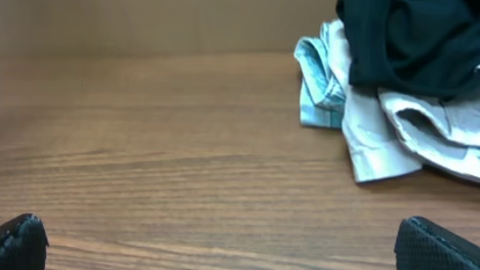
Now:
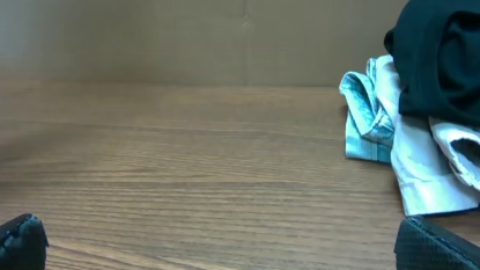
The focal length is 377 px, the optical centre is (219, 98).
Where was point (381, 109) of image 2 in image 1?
[332, 78]
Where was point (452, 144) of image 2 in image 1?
[397, 114]
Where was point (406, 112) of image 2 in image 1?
[355, 83]
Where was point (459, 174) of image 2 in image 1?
[404, 141]
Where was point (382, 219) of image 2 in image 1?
[334, 186]
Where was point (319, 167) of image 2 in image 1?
[275, 137]
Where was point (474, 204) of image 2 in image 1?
[417, 166]
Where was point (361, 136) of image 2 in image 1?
[315, 104]
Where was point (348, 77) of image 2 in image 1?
[303, 42]
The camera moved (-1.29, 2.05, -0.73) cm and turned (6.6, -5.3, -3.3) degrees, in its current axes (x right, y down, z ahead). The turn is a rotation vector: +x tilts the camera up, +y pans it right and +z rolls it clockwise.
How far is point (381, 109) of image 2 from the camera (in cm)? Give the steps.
Same point in image 1: (332, 78)
Lens distortion: small
Corrected for the turn = (332, 78) rotated by (-6.6, 5.3, 3.3) degrees = (371, 129)
Parallax in y = 129 - 109 = 20 px
Pixels from centre = 129 - 98 = 31 px
Depth = (focal length · move down - pixels from centre · move ahead) / parallax = (377 · 2.05 - 31 · (-0.73)) / 20 = (772.85 - (-22.63)) / 20 = 795.48 / 20 = 39.8 cm
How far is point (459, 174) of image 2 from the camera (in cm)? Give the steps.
Same point in image 1: (404, 141)
Lens distortion: small
Corrected for the turn = (404, 141) rotated by (-6.6, 5.3, 3.3) degrees = (450, 202)
Parallax in y = 202 - 174 = 28 px
Pixels from centre = 202 - 98 = 104 px
Depth = (focal length · move down - pixels from centre · move ahead) / parallax = (377 · 2.05 - 104 · (-0.73)) / 28 = (772.85 - (-75.92)) / 28 = 848.77 / 28 = 30.3 cm
